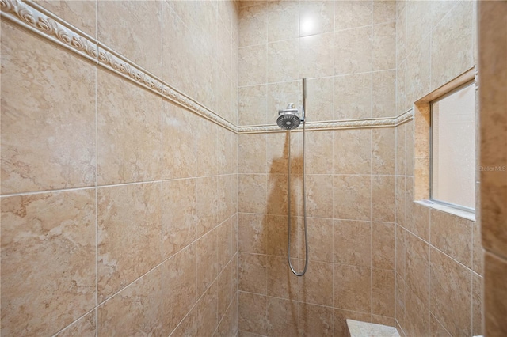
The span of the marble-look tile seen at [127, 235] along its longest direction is 32.0 cm.
